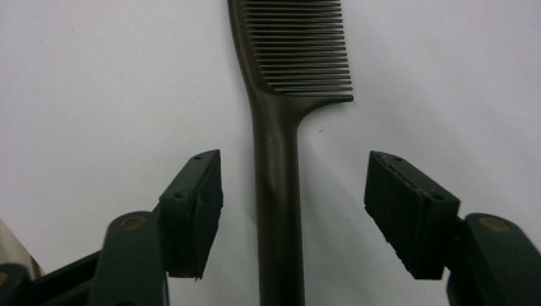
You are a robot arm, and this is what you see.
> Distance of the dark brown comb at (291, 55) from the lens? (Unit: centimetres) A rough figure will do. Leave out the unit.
13
